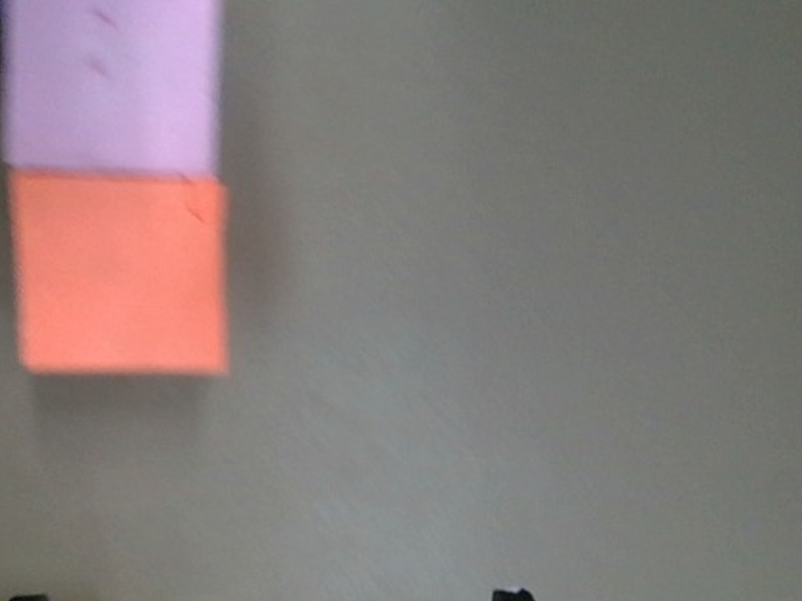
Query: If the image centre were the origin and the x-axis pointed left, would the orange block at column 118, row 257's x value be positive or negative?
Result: positive
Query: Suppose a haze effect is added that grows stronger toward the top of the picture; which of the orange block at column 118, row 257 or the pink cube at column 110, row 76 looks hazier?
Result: the pink cube
